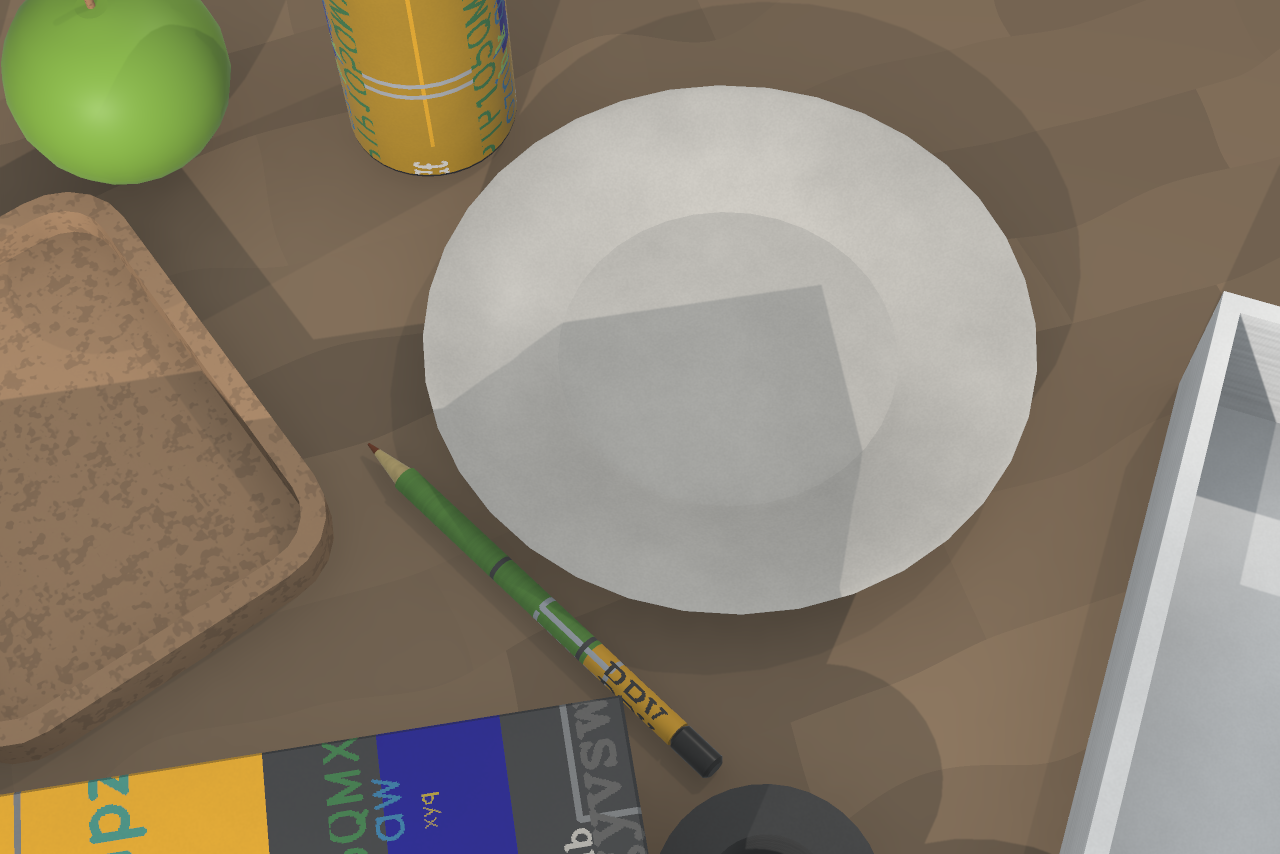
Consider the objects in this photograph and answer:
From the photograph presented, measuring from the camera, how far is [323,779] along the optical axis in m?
0.444

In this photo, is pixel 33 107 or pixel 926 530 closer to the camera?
pixel 926 530

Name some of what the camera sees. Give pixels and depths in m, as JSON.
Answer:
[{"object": "pen", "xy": [553, 617], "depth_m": 0.525}]

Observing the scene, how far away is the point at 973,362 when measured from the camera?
55.6 centimetres

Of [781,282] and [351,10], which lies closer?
[351,10]

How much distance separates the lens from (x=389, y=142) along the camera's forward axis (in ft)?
1.927

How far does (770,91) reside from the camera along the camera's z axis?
1.959 feet

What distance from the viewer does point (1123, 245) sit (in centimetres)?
58.9

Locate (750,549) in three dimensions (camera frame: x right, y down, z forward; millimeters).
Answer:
(31, 34, 530)

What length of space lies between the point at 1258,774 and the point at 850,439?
0.470 ft

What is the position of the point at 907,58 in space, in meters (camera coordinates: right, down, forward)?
(0.087, -0.120, 0.624)

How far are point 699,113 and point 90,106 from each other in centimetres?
18.2

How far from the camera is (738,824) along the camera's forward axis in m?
0.486

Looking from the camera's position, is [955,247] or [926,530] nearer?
[926,530]

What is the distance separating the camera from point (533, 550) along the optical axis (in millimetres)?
543

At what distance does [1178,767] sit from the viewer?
508mm

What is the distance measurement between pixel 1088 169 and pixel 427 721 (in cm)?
26.8

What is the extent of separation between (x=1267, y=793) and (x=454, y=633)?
0.221 m
